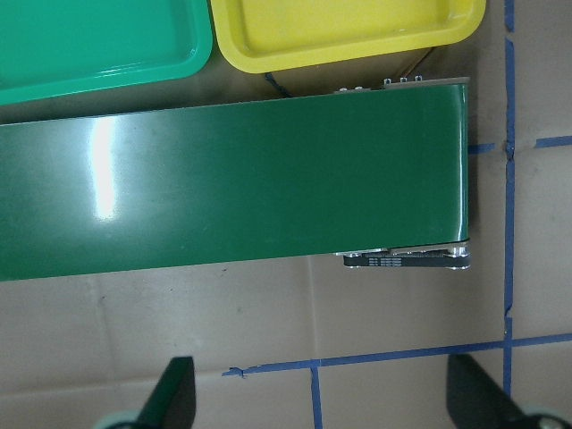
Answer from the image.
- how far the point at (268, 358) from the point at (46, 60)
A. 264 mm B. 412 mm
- B.
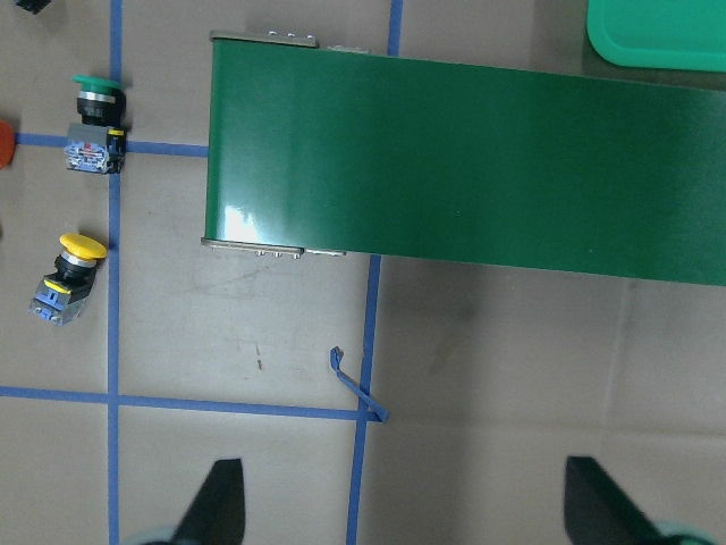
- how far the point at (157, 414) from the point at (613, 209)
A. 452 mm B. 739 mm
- A.
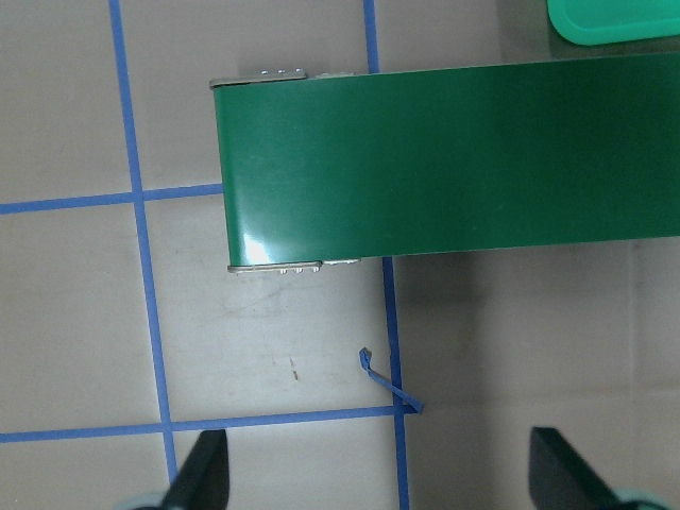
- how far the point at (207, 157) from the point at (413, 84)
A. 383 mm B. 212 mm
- B.
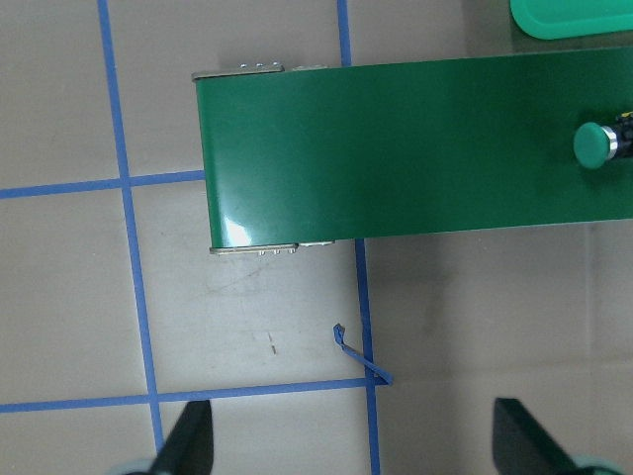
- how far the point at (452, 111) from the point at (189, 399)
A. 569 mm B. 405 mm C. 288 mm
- B.
